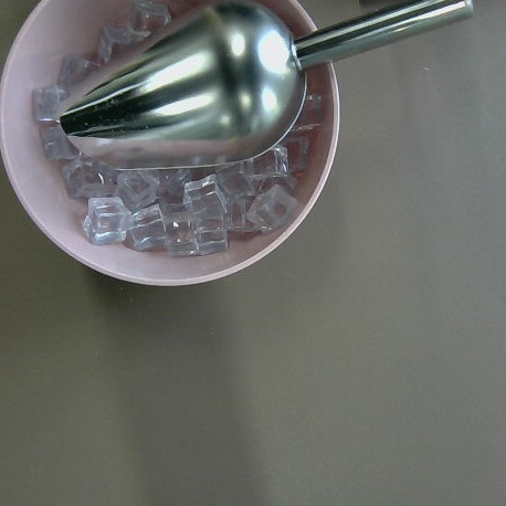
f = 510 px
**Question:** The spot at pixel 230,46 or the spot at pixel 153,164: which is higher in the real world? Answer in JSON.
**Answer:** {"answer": "spot at pixel 230,46"}

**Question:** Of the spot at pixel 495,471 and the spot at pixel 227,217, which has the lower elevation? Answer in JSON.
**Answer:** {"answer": "spot at pixel 495,471"}

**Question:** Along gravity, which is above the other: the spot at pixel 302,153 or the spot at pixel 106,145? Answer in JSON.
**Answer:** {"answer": "spot at pixel 106,145"}

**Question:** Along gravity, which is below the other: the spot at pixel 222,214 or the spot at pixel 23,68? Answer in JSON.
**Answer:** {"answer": "spot at pixel 222,214"}

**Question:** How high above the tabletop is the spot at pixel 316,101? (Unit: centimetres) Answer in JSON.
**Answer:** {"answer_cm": 7.1}

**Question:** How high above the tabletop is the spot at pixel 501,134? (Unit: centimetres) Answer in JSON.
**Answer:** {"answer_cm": 0.0}

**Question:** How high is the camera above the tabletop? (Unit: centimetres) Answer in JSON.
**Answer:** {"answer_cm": 39.0}

